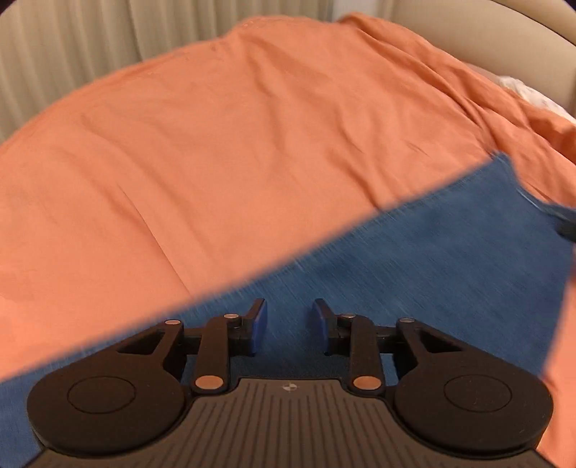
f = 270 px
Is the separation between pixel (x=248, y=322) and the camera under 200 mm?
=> Yes
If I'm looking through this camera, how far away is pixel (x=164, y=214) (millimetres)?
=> 203 mm
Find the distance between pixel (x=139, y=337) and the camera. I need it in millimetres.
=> 80 mm
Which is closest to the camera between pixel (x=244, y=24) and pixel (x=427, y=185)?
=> Pixel (x=427, y=185)
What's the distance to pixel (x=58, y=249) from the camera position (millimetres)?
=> 188 mm
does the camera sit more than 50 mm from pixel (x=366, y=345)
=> Yes
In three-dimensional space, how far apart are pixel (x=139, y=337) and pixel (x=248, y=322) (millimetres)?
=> 44 mm
